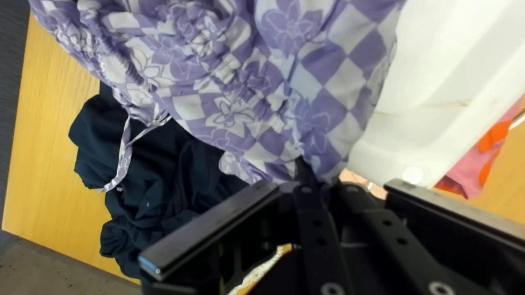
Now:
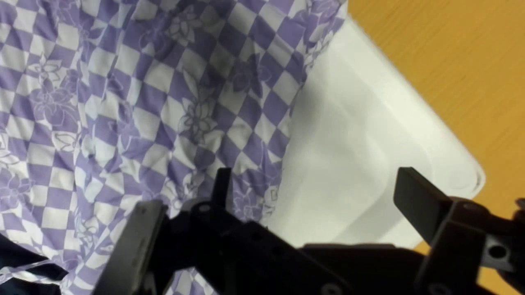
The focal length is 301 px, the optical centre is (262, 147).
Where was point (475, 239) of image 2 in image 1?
on the gripper
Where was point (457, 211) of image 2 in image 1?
on the gripper
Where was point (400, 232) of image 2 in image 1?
out of view
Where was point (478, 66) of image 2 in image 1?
out of view
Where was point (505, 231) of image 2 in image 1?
on the gripper
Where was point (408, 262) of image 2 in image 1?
on the gripper
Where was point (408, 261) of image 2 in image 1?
on the gripper
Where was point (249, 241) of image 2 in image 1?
on the gripper
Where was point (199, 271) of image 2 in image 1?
on the gripper
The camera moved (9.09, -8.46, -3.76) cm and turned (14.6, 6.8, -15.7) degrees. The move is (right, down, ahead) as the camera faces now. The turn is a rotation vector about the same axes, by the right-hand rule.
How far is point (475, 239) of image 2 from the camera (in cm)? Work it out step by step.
In image 1: it moves with the camera, so can't triangulate
Depth ~ 9.0 cm
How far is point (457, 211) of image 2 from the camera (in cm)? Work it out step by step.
In image 1: it moves with the camera, so can't triangulate
Depth ~ 11.4 cm
